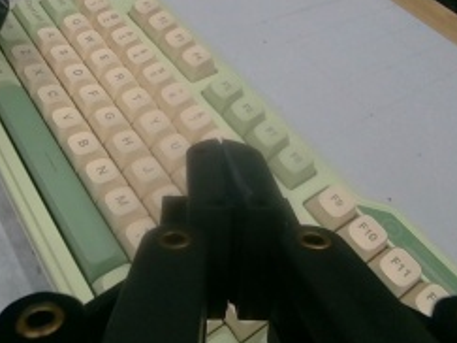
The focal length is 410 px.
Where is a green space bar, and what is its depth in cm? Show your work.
Pixel: (81, 225)
Edge pixels: (39, 189), (71, 170)
Size in the image = √((71 - 39)² + (189 - 170)²) = 37 px
Actual size ≈ 1.7 cm
Depth = focal length × actual size / size in the image = 410 × 1.7 / 37 = 18.8 cm
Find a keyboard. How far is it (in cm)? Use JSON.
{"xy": [94, 87], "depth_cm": 22.2}
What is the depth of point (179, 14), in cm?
33.2
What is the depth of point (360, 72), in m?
0.32
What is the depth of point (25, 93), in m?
0.22
